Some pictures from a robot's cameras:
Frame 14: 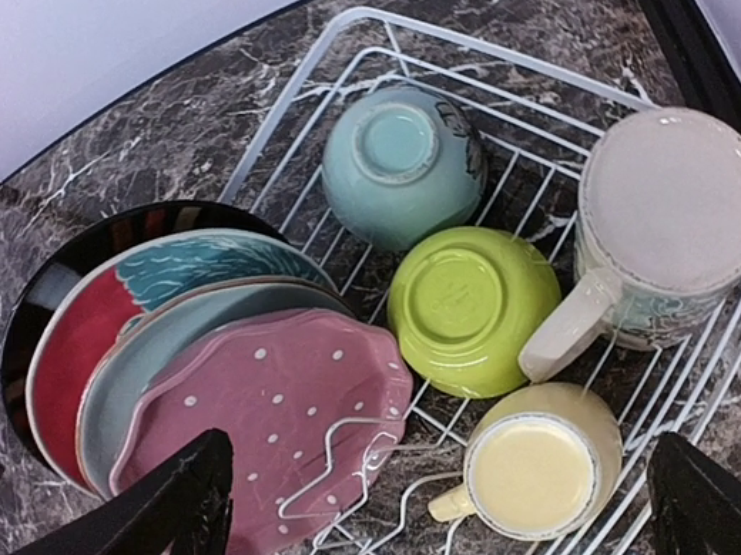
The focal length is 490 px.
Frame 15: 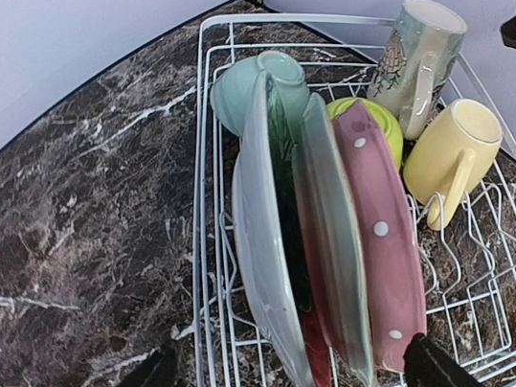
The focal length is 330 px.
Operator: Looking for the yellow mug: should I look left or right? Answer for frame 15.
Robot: Right
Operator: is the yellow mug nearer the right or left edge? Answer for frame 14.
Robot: Right
